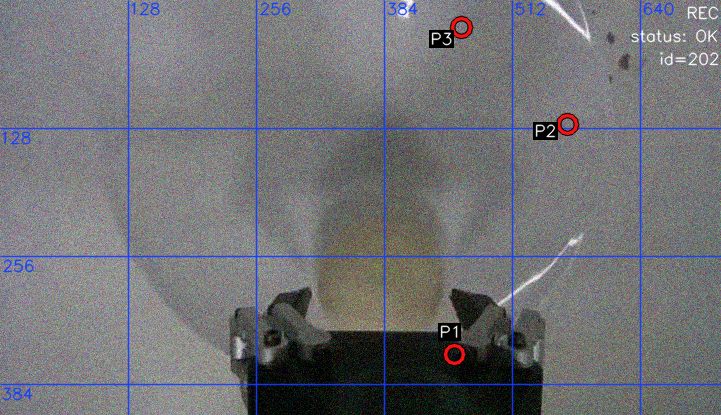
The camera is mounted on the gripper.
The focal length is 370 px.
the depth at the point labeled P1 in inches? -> 6.0
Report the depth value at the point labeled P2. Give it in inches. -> 10.2
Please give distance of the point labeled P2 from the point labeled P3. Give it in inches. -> 4.0
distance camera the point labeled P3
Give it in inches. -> 9.7
